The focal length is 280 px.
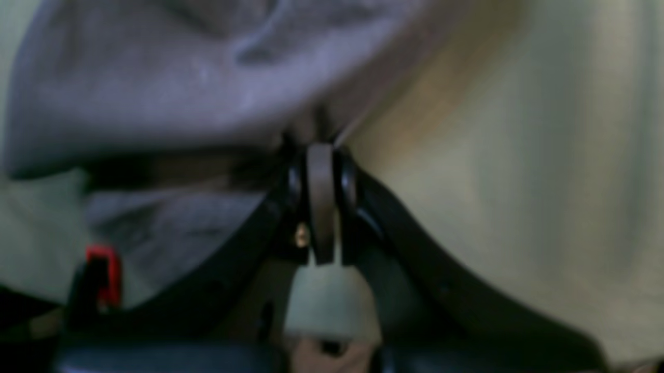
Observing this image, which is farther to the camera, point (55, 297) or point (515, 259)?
point (55, 297)

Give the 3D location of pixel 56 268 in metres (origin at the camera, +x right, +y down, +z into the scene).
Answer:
(-0.164, 0.048, 0.167)

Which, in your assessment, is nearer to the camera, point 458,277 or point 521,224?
point 458,277

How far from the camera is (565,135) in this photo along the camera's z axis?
0.118 meters

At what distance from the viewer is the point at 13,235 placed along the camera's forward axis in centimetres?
16.9

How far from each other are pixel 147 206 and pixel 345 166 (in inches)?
4.47

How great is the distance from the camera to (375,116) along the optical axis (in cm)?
12.8

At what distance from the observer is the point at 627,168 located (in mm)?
116

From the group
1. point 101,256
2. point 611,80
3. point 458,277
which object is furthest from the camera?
point 101,256

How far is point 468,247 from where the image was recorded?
0.131 meters

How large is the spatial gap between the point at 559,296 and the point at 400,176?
0.299 feet

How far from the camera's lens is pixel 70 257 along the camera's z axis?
0.161 m

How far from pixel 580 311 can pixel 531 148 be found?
0.257 feet

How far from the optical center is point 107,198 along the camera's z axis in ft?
0.488

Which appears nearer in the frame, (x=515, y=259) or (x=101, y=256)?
(x=515, y=259)

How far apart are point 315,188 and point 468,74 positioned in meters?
0.087

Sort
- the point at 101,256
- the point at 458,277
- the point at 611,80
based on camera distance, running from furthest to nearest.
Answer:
the point at 101,256, the point at 611,80, the point at 458,277

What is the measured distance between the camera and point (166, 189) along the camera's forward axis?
5.72 inches

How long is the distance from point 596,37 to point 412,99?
0.074 m

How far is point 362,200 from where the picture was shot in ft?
0.282

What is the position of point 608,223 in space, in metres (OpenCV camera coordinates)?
(0.118, 0.016, 0.120)

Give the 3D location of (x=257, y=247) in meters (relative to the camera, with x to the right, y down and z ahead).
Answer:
(-0.018, 0.015, 0.069)

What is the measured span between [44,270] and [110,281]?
0.055m
